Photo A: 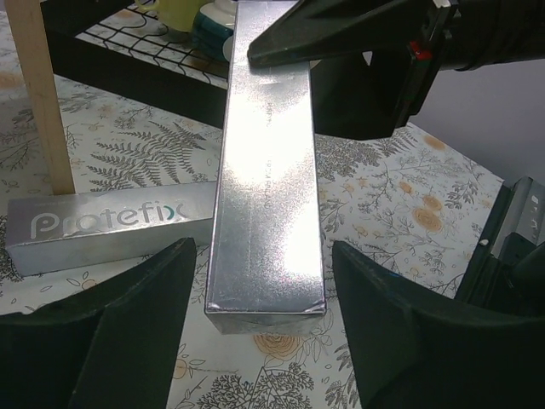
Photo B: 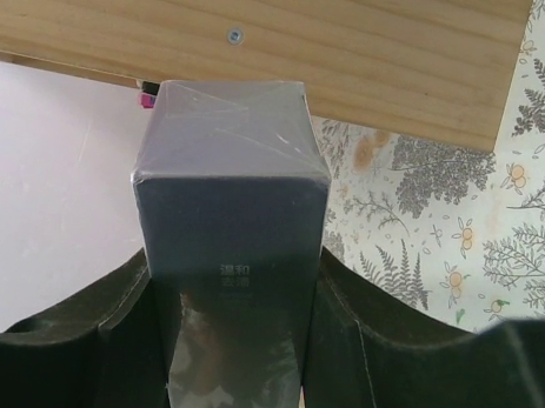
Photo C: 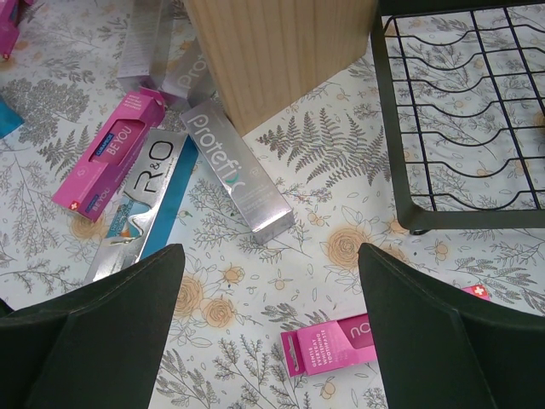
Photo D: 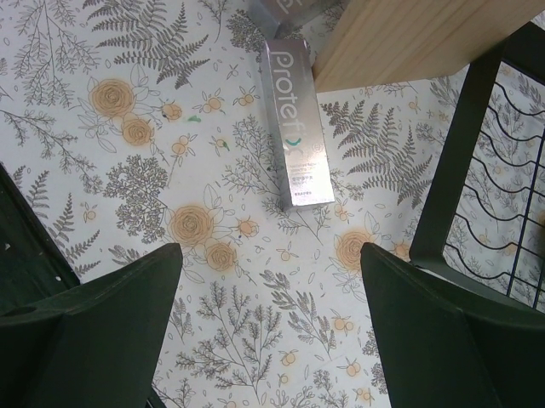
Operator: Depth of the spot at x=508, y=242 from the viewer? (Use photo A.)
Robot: The spot at x=508, y=242 has a depth from the camera of 16.5 inches.
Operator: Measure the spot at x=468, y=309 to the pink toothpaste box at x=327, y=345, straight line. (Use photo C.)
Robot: The vector from the spot at x=468, y=309 to the pink toothpaste box at x=327, y=345 has a length of 8.4 inches.
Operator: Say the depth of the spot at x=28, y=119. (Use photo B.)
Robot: From the lens, the spot at x=28, y=119 is about 31.5 inches away.
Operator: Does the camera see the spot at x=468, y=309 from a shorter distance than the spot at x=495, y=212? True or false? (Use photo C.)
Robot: True
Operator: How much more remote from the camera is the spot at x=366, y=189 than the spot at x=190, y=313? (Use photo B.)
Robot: Along the depth axis, the spot at x=366, y=189 lies beyond the spot at x=190, y=313 by 15.8 inches.
